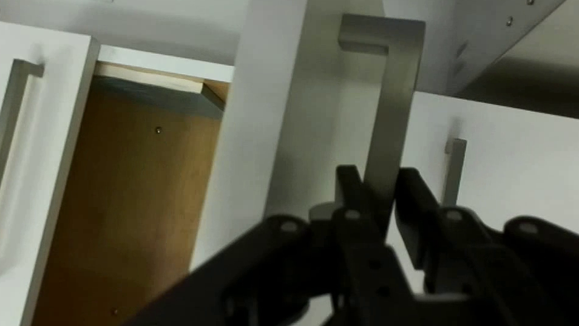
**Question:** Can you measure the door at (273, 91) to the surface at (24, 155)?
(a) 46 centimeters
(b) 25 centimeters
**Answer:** (a)

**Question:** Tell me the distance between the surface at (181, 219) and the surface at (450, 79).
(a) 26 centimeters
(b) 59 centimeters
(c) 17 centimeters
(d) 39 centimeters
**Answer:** (d)

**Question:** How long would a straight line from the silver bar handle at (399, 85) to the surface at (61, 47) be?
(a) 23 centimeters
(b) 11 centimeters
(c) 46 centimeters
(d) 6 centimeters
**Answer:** (c)

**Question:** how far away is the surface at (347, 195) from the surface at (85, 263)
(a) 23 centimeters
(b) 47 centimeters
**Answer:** (b)

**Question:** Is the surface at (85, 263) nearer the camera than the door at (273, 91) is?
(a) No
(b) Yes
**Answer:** (a)

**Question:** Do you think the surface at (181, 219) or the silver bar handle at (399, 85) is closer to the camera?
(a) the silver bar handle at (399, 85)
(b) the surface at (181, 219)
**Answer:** (a)

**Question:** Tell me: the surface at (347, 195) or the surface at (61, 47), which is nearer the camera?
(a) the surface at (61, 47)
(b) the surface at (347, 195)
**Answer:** (b)

